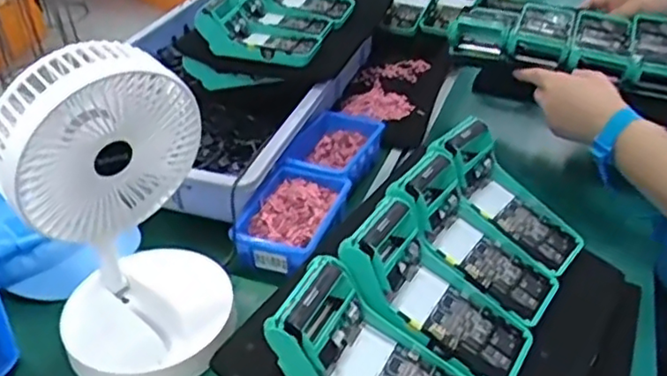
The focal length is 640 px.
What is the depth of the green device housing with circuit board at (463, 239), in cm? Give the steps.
Edges: (408, 169), (538, 320)
Real span ≈ 18.1 cm
Span in the image = √((538 - 408)² + (320 - 169)²) = 199 px
Distance = focal length × real span / span in the image = 640 × 18.1 / 199 = 58.2 cm
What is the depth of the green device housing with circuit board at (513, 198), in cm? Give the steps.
Edges: (449, 130), (566, 268)
Real span ≈ 17.6 cm
Span in the image = √((566 - 449)² + (268 - 130)²) = 181 px
Distance = focal length × real span / span in the image = 640 × 17.6 / 181 = 62.2 cm
